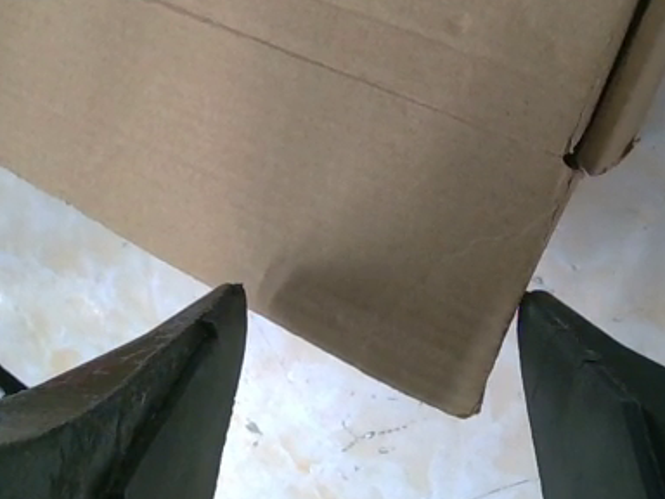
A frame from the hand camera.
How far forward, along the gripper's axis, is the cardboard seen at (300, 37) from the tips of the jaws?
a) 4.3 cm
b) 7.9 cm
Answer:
a
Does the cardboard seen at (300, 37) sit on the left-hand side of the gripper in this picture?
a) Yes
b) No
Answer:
a
